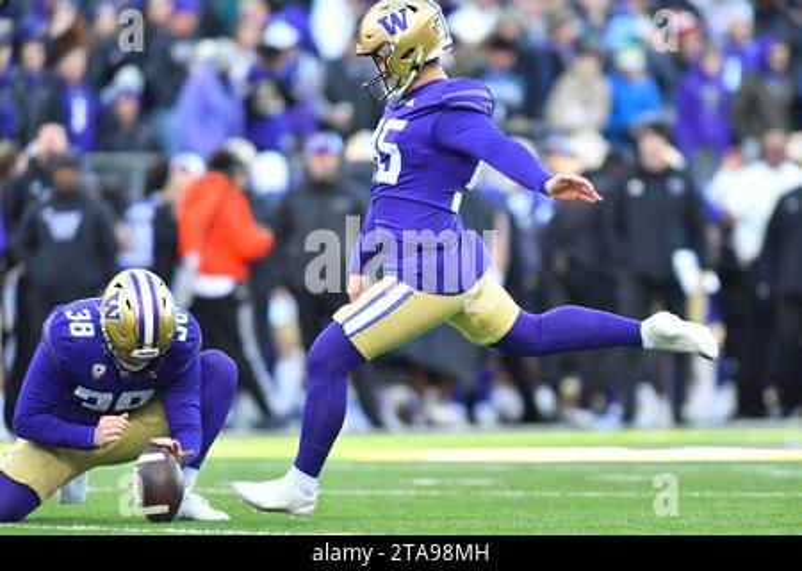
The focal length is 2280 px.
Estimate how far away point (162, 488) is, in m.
8.30
